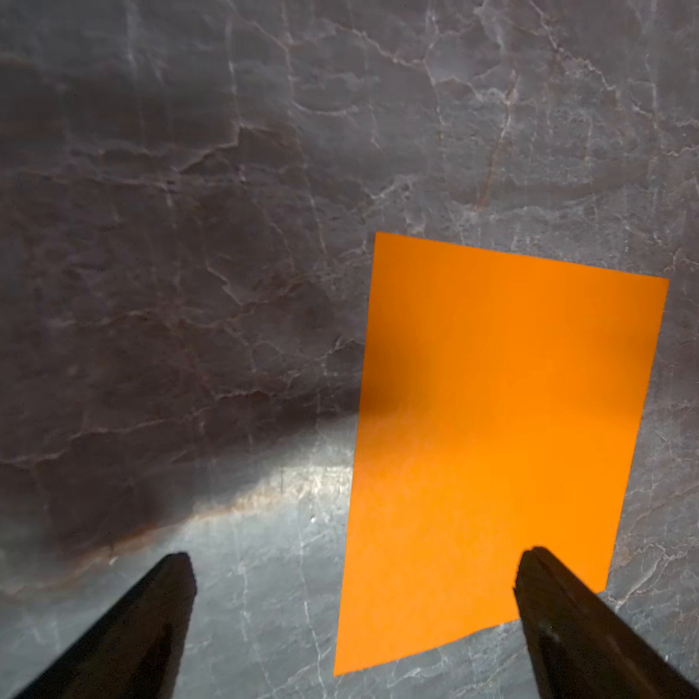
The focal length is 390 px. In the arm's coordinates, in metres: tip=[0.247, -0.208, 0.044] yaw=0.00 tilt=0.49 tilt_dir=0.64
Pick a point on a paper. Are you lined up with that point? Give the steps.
Paper: at (509, 353)
Going straight down, the gripper lands at: (315, 495)
Error right in the image ≈ 0.075 m
Error up in the image ≈ 0.037 m
Image right, in the arm's axes = (cos(yaw), sin(yaw)) = (cos(0.00), sin(0.00)) = (1.000, 0.000)
Image up, in the arm's axes = (-sin(yaw), cos(yaw)) = (0.000, 1.000)
Move = error right × image right + error up × image up = 0.075 × (1.000, 0.000) + 0.037 × (0.000, 1.000) = (0.075, 0.037) m
Goal = tip + move = (0.247, -0.208) + (0.075, 0.037) = (0.322, -0.171) m
Length of the move = √(0.075² + 0.037²) = 0.084 m
Lined up (within 0.02 m)? 0.084 ≥ 0.02, so no
